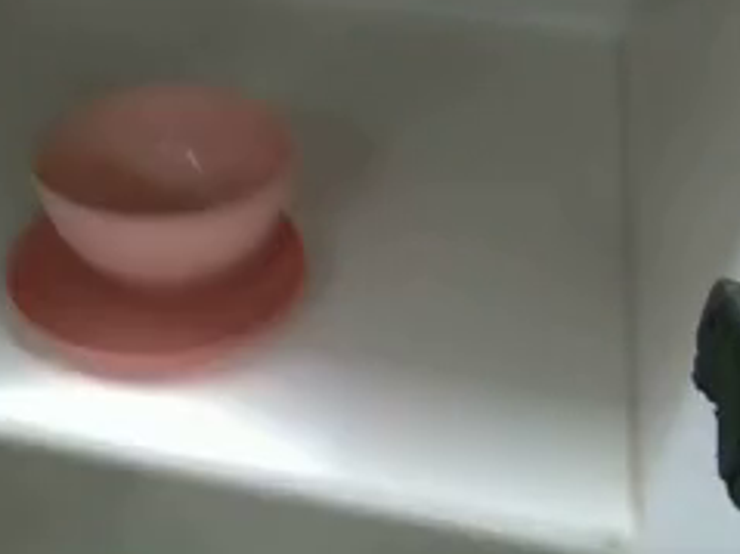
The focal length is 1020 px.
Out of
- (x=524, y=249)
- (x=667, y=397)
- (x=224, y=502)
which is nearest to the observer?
(x=667, y=397)

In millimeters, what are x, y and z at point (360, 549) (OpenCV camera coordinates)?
(-9, 202, 733)

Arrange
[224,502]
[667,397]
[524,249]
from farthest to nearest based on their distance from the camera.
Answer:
[224,502], [524,249], [667,397]

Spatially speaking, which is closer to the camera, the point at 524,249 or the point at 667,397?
the point at 667,397

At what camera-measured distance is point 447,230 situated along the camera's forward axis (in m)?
0.58

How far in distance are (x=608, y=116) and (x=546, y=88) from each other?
0.05 meters

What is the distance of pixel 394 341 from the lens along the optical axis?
0.52 metres

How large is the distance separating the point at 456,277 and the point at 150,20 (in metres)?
0.34

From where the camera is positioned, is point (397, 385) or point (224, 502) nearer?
point (397, 385)

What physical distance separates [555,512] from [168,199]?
282 mm

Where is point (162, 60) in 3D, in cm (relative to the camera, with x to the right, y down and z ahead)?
(-14.8, -15.2, 70.9)

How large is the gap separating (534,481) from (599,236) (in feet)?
0.57

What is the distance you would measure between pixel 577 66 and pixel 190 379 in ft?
1.19

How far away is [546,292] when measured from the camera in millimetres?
553

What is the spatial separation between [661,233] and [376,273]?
0.482ft

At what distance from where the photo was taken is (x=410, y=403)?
493 millimetres

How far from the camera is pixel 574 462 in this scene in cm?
47.5

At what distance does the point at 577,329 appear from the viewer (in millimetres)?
533

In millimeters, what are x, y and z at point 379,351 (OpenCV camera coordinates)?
(3, 39, 517)

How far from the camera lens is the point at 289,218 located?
55.3 centimetres

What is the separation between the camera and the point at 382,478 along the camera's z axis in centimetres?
46.2

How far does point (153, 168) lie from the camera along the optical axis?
584 mm
